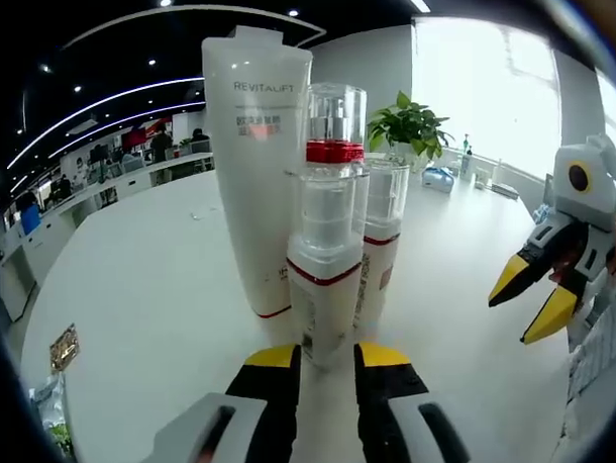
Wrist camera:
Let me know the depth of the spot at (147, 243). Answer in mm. 285
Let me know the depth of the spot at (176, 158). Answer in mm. 2553
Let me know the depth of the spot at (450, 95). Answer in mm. 1498
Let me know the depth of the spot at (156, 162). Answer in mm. 2698
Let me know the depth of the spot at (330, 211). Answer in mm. 78
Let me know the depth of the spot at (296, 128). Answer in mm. 98
